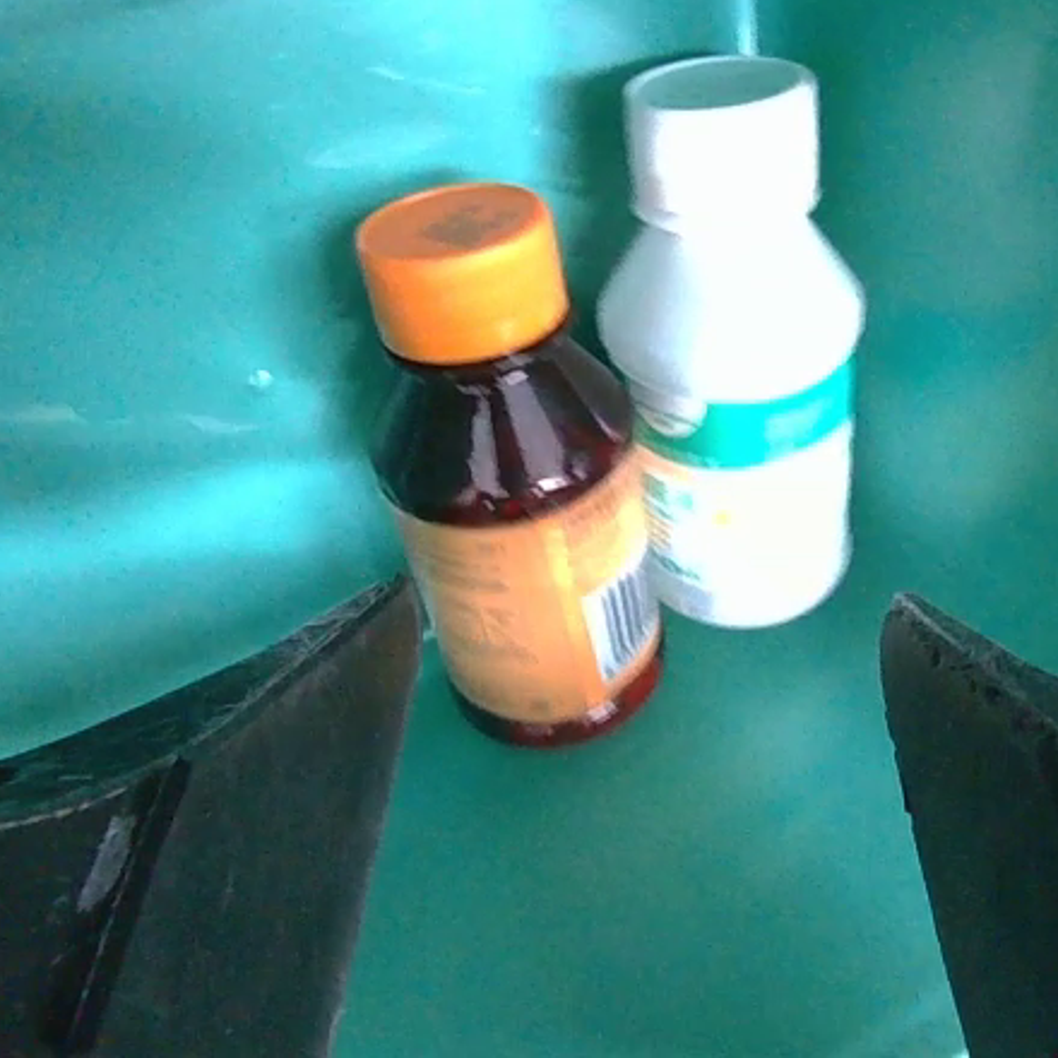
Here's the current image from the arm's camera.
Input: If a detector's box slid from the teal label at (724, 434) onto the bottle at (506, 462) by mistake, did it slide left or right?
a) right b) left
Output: b
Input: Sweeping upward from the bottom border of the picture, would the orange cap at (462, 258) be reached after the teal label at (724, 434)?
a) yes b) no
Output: a
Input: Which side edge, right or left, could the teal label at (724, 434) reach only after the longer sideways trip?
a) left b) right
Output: a
